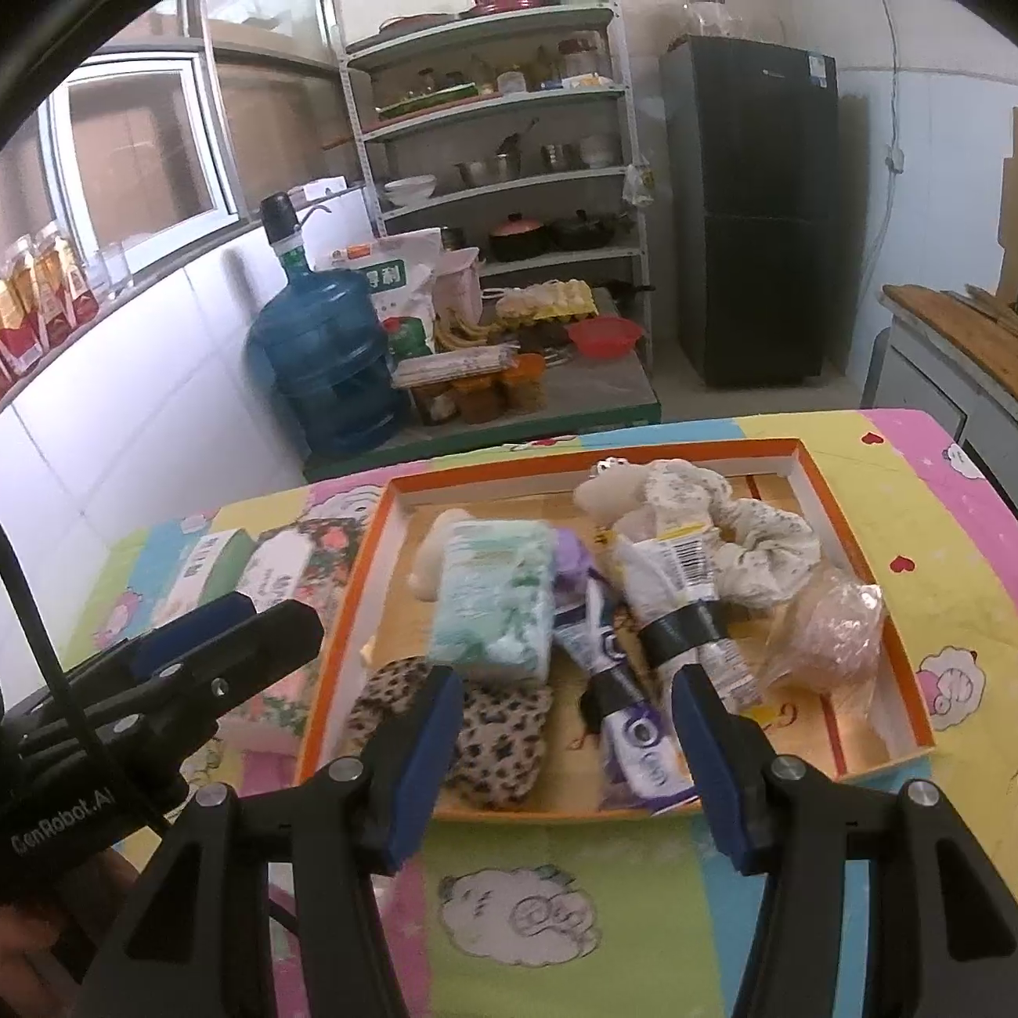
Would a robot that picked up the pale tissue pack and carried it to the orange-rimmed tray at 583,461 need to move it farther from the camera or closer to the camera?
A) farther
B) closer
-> A
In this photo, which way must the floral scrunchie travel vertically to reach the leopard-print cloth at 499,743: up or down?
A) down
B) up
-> A
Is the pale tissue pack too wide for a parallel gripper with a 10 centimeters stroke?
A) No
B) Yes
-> A
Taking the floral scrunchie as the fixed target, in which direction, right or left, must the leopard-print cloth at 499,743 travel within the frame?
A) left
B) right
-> B
